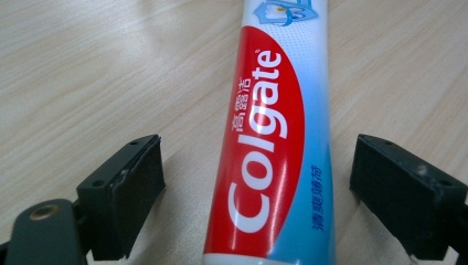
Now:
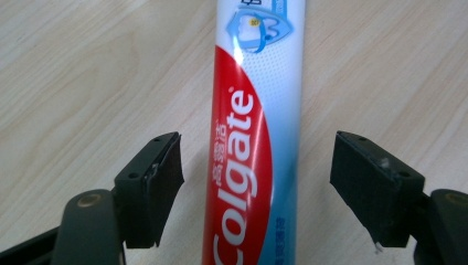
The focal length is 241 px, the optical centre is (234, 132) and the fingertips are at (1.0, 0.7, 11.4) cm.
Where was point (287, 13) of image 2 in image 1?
[312, 5]
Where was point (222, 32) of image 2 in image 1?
[250, 14]
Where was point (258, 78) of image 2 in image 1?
[286, 42]
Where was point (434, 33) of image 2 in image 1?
[452, 45]
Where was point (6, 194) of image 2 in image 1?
out of view
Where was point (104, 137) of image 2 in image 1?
[112, 107]
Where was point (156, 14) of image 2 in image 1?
[184, 15]
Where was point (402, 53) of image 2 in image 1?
[423, 59]
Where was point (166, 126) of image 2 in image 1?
[180, 103]
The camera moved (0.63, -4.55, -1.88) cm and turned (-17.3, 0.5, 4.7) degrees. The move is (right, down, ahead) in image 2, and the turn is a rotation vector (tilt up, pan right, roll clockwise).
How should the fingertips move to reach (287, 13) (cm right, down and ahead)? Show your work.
In image 1: (312, 5)
Lens distortion: small
Without the rotation = (312, 5) rotated by (17.3, -0.5, -4.7) degrees = (313, -117)
Parallax in y = -117 − 13 = -130 px
Pixels from centre = -117 − 132 = -249 px
Depth = (focal length × move down − pixels from centre × move ahead) / parallax = (241 × (-4.55) − (-249) × (-1.88)) / (-130) = (-1096.55 − 468.12) / (-130) = -1564.67 / (-130) = 12.0 cm
Right of the camera = (x − centre x) × depth / focal length = (287 − 234) × 12.0 / 241 = 2.6 cm
Down from the camera = (y − centre y) × depth / focal length = (13 − 132) × 12.0 / 241 = -5.9 cm
Offset = (right, down, depth) − fingertips = (2.6, -5.9, 12.0) − (1.0, 0.7, 11.4) = (1.6, -6.6, 0.6) cm
Is that point where the fingertips would close? no
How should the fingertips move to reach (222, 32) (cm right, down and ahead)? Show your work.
In image 1: (250, 14)
Lens distortion: small
Without the rotation = (250, 14) rotated by (17.3, -0.5, -4.7) degrees = (236, -97)
Parallax in y = -97 − 32 = -129 px
Pixels from centre = -97 − 132 = -229 px
Depth = (focal length × move down − pixels from centre × move ahead) / parallax = (241 × (-4.55) − (-229) × (-1.88)) / (-129) = (-1096.55 − 430.52) / (-129) = -1527.07 / (-129) = 11.8 cm
Right of the camera = (x − centre x) × depth / focal length = (222 − 234) × 11.8 / 241 = -0.6 cm
Down from the camera = (y − centre y) × depth / focal length = (32 − 132) × 11.8 / 241 = -4.9 cm
Offset = (right, down, depth) − fingertips = (-0.6, -4.9, 11.8) − (1.0, 0.7, 11.4) = (-1.6, -5.6, 0.4) cm
Is that point where the fingertips would close? no
